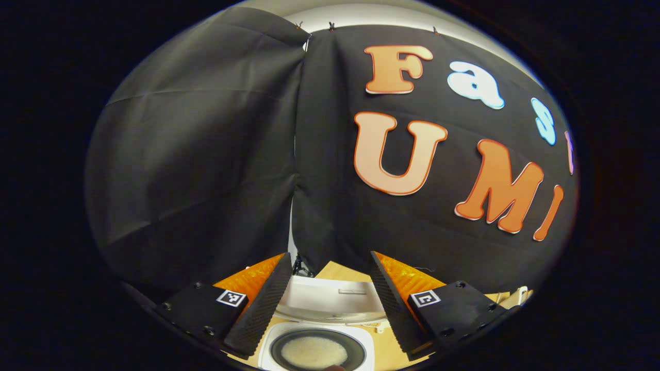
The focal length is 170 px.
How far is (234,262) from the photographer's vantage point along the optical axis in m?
0.613

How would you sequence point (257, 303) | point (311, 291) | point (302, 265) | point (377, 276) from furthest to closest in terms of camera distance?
point (302, 265)
point (311, 291)
point (377, 276)
point (257, 303)

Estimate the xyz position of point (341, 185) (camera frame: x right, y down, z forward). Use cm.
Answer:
(5.3, -1.5, 78.2)

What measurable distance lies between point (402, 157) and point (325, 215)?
1.773 ft

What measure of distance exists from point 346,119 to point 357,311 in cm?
73.3

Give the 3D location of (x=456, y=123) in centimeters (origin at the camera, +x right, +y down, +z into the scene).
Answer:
(41.7, -24.1, 38.7)

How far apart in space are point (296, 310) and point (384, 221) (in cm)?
58.1

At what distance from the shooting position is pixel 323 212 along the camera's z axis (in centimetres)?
88.9

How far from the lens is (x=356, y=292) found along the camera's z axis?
13.7 centimetres

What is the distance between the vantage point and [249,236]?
0.684 metres

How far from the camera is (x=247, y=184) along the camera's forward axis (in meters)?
0.607

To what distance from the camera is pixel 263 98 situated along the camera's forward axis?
52.9cm

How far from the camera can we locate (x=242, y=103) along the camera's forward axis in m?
0.450

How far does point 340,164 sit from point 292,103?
423 millimetres

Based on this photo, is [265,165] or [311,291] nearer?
[311,291]

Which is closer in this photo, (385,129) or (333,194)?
(385,129)

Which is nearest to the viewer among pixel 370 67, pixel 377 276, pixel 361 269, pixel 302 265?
pixel 377 276

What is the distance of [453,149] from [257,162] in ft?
2.415

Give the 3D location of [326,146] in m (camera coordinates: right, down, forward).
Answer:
(-0.020, -0.225, 0.754)

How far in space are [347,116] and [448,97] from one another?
432 millimetres

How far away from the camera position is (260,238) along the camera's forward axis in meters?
0.759

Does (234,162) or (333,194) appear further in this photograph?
(333,194)

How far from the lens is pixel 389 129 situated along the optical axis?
1.774ft
